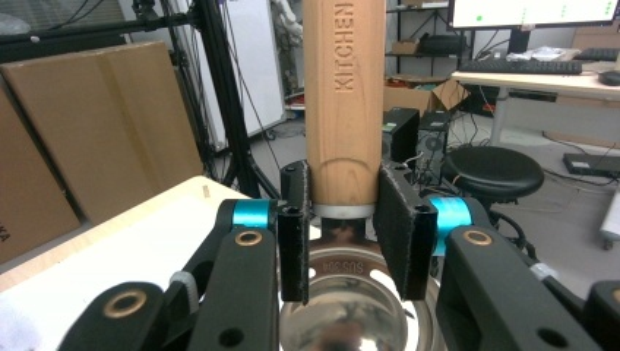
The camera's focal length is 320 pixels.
the spoon near (344, 110) camera depth	10 centimetres
the point at (576, 145)–the spoon near (344, 110) distance	253 centimetres
the point at (524, 244) camera depth	118 centimetres
far object the point at (376, 103) vs the point at (184, 114)	the point at (184, 114)
the point at (601, 97) distance from lens	101 centimetres
nearer of the point at (411, 25) and the point at (246, 258)	the point at (246, 258)
